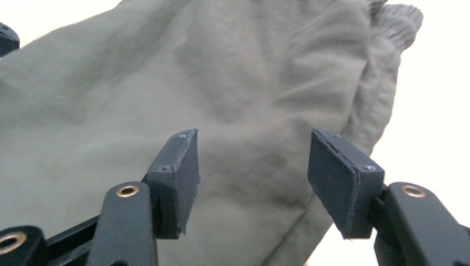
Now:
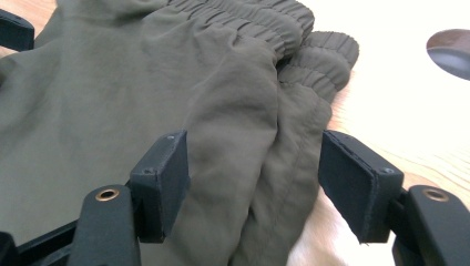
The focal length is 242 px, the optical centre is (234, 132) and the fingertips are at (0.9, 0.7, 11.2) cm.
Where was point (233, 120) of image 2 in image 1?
[332, 52]
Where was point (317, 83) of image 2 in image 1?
[391, 38]
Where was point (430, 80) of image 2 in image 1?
out of view
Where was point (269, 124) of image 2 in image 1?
[363, 55]
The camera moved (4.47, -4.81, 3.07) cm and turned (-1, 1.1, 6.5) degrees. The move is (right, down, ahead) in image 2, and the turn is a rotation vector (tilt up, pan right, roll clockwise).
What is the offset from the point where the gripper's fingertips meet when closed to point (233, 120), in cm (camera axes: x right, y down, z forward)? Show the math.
In image 1: (332, 52)
Lens distortion: small
Without the rotation = (332, 52) rotated by (1, -1.1, -6.5) degrees = (317, 38)
Parallax in x = 317 − 233 = 84 px
Pixels from centre = 317 − 234 = 83 px
Depth = (focal length × move right − pixels from centre × move ahead) / parallax = (242 × 4.47 − 83 × 3.07) / 84 = (1081.74 − 254.81) / 84 = 826.93 / 84 = 9.8 cm
Right of the camera = (x − centre x) × depth / focal length = (233 − 234) × 9.8 / 242 = 0.0 cm
Down from the camera = (y − centre y) × depth / focal length = (120 − 132) × 9.8 / 242 = -0.5 cm
Offset = (right, down, depth) − fingertips = (0.0, -0.5, 9.8) − (0.9, 0.7, 11.2) = (-0.9, -1.2, -1.4) cm
Would the fingertips close on that exact spot? maybe
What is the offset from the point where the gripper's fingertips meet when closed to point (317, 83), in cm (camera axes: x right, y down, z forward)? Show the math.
In image 1: (391, 38)
Lens distortion: small
Without the rotation = (391, 38) rotated by (1, -1.1, -6.5) degrees = (374, 17)
Parallax in y = 17 − 83 = -66 px
Pixels from centre = 17 − 132 = -115 px
Depth = (focal length × move down − pixels from centre × move ahead) / parallax = (242 × (-4.81) − (-115) × 3.07) / (-66) = (-1164.02 − (-353.05)) / (-66) = -810.97 / (-66) = 12.3 cm
Right of the camera = (x − centre x) × depth / focal length = (317 − 234) × 12.3 / 242 = 4.2 cm
Down from the camera = (y − centre y) × depth / focal length = (83 − 132) × 12.3 / 242 = -2.5 cm
Offset = (right, down, depth) − fingertips = (4.2, -2.5, 12.3) − (0.9, 0.7, 11.2) = (3.3, -3.2, 1.1) cm
Would the fingertips close on that exact spot? no
